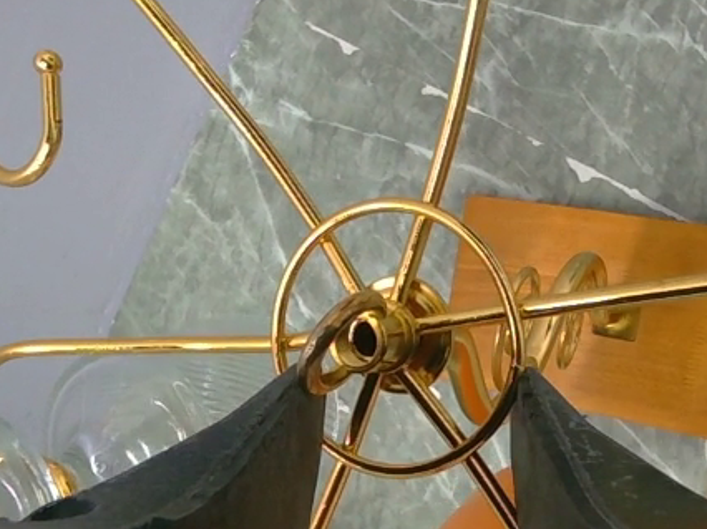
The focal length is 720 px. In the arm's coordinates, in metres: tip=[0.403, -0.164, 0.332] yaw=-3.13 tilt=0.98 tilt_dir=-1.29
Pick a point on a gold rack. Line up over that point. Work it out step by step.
Gold rack: pixel (387, 339)
Where the gripper would land: (416, 378)
Offset right in the picture ≈ 0.000 m
Offset up in the picture ≈ 0.008 m
Picture right, in the arm's axes = (cos(yaw), sin(yaw)) = (cos(-3.13), sin(-3.13)) = (-1.000, -0.012)
Picture up, in the arm's axes = (-sin(yaw), cos(yaw)) = (0.012, -1.000)
Move = offset right · picture right + offset up · picture up = 0.000 · (-1.000, -0.012) + 0.008 · (0.012, -1.000) = (0.000, -0.008) m
New position = tip + move = (0.403, -0.164) + (0.000, -0.008) = (0.403, -0.172) m
Distance to move = √(0.000² + (-0.008)²) = 0.008 m
Lined up before moving (within 0.02 m)? 0.008 < 0.02, so yes
